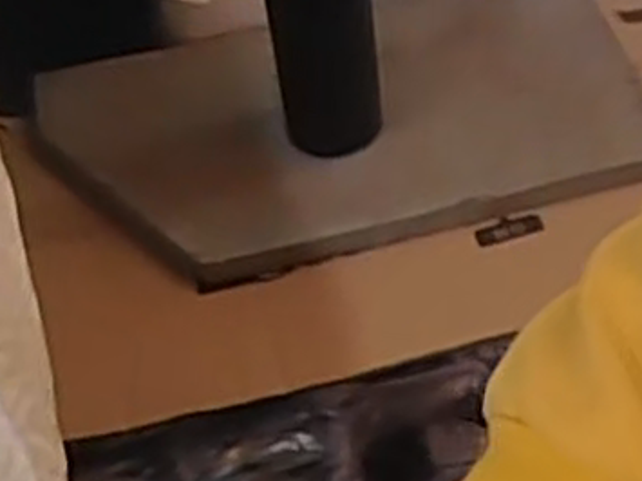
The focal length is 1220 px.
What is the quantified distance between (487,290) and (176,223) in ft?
0.623

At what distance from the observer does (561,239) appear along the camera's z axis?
28.75 inches

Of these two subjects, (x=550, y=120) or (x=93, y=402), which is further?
(x=550, y=120)

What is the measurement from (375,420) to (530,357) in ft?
1.638

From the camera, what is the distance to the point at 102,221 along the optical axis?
0.757 metres

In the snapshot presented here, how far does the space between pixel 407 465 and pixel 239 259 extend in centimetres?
28.3

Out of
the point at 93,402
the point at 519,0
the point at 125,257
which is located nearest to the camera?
the point at 93,402

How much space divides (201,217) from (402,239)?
121 mm

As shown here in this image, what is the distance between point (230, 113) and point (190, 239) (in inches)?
3.93

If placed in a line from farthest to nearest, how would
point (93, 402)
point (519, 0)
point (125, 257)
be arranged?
1. point (519, 0)
2. point (125, 257)
3. point (93, 402)

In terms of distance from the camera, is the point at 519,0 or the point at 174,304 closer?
the point at 174,304

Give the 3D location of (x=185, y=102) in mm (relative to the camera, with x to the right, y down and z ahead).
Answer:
(-88, -91, 805)

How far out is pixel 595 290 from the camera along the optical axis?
341mm

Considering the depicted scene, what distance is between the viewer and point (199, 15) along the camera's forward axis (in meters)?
0.838

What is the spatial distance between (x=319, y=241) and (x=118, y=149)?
15.3cm

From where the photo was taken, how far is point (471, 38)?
0.827 metres

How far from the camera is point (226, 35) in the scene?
83.0cm

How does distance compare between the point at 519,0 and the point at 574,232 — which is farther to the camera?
the point at 519,0

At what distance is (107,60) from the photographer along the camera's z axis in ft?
2.758

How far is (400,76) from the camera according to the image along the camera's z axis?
0.782 metres

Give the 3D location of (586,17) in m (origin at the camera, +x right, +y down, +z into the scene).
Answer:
(0.189, -0.159, 0.850)

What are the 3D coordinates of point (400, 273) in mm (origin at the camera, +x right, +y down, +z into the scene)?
(47, 20, 721)

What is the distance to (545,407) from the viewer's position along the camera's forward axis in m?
0.315
